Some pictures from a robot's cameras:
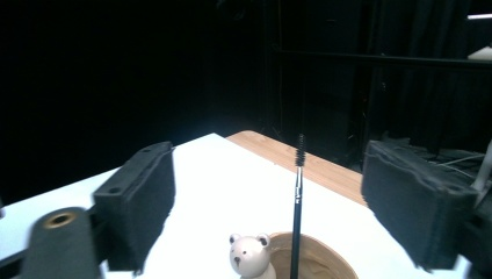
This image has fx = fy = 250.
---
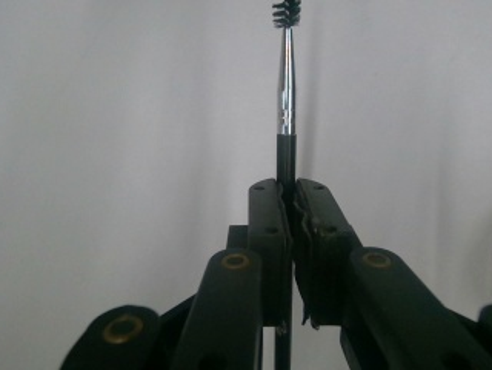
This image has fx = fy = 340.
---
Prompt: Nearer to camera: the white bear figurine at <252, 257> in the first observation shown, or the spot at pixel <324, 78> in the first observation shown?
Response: the white bear figurine at <252, 257> in the first observation shown

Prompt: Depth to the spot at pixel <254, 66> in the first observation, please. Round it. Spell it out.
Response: one hundred twenty-seven centimetres

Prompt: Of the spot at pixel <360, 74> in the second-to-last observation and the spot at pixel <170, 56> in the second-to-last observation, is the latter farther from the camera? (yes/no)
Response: no

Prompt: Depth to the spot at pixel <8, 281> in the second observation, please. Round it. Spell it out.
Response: fifteen centimetres

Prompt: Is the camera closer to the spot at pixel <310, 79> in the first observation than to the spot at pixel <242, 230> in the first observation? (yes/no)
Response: no

